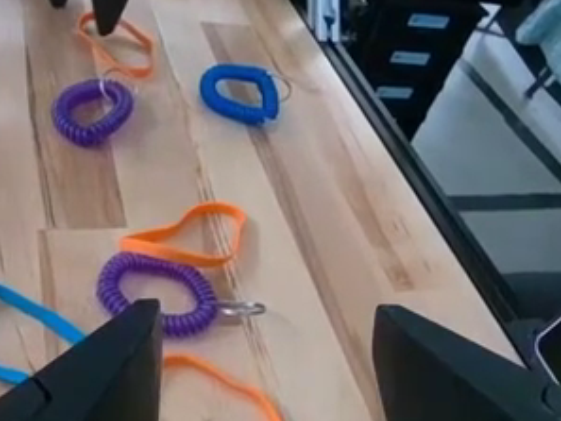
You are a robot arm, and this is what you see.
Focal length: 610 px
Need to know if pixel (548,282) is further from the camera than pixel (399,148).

No

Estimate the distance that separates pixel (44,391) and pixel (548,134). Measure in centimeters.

259.8

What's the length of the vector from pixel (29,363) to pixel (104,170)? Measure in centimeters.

12.5

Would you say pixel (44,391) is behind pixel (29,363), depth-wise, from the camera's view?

No

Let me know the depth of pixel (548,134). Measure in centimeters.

243.5

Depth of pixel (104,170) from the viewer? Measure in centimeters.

32.8

